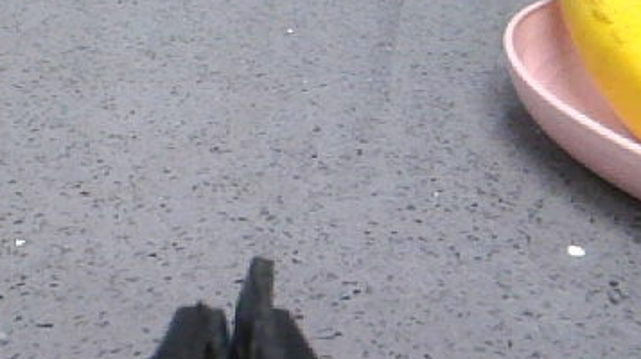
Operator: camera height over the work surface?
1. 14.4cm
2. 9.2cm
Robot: 1
